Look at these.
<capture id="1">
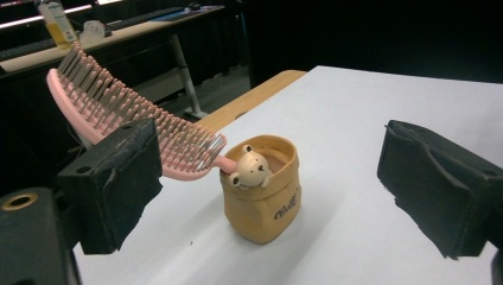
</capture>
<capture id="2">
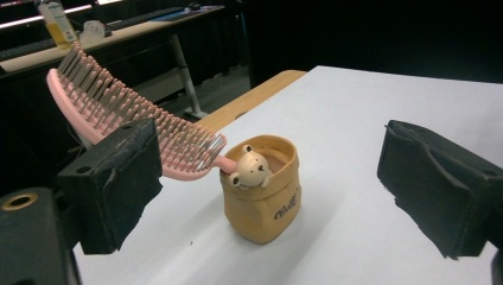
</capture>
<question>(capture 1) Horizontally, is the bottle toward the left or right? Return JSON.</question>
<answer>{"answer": "left"}</answer>
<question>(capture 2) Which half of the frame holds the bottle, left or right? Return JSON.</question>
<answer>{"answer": "left"}</answer>
